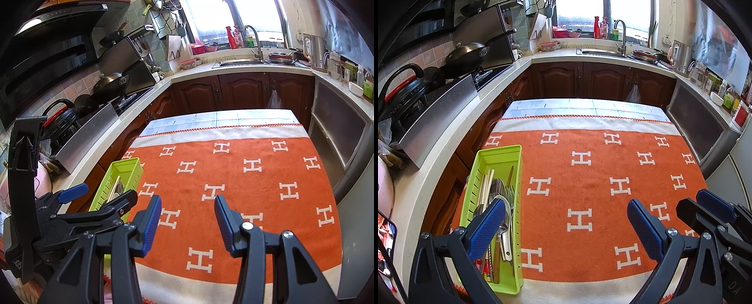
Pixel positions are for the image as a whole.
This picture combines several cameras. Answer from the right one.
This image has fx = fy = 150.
Distance, the spot at (x=553, y=38) to the orange cloth near (x=593, y=178)? Give it in mm.
1427 mm
The orange cloth near (x=593, y=178) is how far from the camera? Give it in mm.
308 mm
the spot at (x=553, y=38) vs the spot at (x=661, y=133), which is further away
the spot at (x=553, y=38)
depth of the spot at (x=639, y=59)
Give it in mm.
902 mm
Please determine how far apart the spot at (x=639, y=59) and the spot at (x=553, y=107) are. Give it in mm.
964 mm
Say the depth of the spot at (x=578, y=41). Give it in mm.
1117 mm
Tell me the distance from the viewpoint to the spot at (x=553, y=107). Give it in mm.
523 mm
